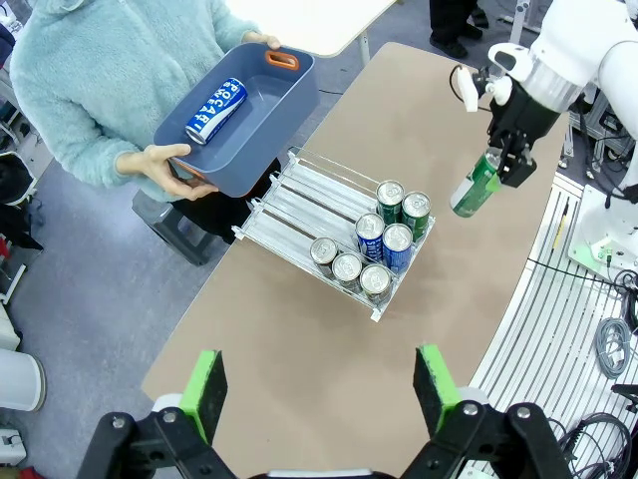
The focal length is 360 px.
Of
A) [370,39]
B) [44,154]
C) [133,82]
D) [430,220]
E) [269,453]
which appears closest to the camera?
[133,82]

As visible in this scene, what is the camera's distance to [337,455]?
0.61 metres

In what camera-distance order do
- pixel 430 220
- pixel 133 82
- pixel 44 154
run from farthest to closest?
pixel 44 154 > pixel 430 220 > pixel 133 82

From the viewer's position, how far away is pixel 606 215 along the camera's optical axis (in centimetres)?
67.3

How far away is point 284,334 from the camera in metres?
0.72

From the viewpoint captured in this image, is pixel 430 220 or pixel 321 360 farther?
pixel 430 220

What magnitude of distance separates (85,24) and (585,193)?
1252 mm

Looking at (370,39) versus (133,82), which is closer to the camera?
(133,82)

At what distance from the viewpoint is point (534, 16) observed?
215.6 centimetres

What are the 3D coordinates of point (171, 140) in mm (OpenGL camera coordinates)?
(-280, 193, -620)

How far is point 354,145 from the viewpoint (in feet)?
2.81

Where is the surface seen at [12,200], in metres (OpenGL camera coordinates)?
(-2.104, 0.290, -1.792)

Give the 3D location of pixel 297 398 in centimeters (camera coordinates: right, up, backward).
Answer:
(-4.5, -30.9, -66.6)

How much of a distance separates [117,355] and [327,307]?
159.8 centimetres

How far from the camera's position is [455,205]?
590 mm

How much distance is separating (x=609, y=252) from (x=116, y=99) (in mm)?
1182

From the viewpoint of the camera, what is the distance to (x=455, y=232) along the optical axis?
0.73 m

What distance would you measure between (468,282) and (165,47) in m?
0.77

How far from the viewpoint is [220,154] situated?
2.125 feet

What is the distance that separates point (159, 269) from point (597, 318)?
78.04 inches

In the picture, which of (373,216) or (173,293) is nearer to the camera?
(373,216)

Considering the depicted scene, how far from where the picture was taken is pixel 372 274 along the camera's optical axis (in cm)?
60.3

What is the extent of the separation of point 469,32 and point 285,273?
92.80 inches
